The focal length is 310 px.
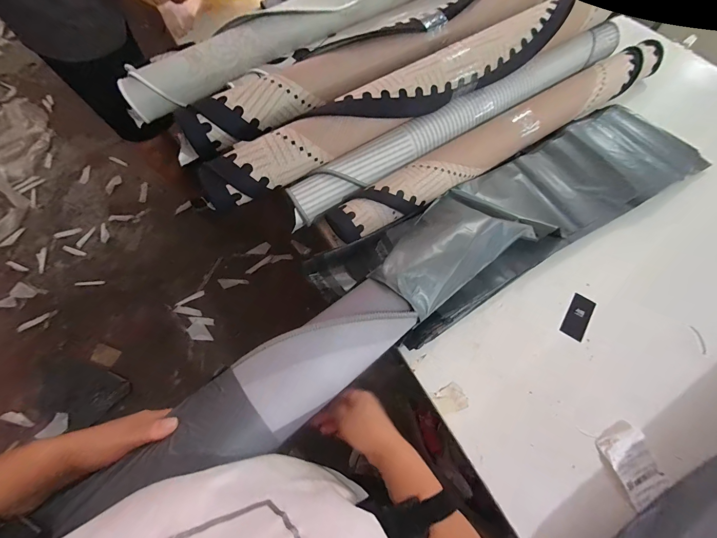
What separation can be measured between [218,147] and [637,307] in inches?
35.01

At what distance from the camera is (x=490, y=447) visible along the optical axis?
492 millimetres

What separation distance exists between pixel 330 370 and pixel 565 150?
28.31 inches

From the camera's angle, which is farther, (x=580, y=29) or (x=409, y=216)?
(x=580, y=29)

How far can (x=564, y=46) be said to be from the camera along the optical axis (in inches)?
29.20

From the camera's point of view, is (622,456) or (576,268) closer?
(622,456)

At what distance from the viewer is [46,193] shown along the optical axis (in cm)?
179.0

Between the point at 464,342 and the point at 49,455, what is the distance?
565 millimetres

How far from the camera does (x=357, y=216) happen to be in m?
0.576

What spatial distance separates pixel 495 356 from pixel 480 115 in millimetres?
530

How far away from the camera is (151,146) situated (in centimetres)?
176.2

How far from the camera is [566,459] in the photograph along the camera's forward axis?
483 millimetres

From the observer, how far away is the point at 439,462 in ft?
2.359

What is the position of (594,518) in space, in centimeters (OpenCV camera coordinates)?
(34.9, 36.9, 45.3)

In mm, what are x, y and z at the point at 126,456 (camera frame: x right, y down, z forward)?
(-246, 199, 323)

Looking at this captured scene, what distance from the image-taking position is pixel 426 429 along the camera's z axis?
75.0 centimetres

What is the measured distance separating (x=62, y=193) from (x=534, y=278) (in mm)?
2460

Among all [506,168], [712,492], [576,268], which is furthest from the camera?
[506,168]

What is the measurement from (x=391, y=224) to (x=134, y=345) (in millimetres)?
1437

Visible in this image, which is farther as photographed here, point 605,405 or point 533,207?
point 533,207

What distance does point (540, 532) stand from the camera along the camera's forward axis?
0.447 metres

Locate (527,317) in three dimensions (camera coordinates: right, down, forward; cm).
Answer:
(31.6, 9.1, 57.2)

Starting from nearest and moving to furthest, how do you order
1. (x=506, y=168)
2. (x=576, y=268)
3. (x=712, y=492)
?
(x=712, y=492) → (x=576, y=268) → (x=506, y=168)
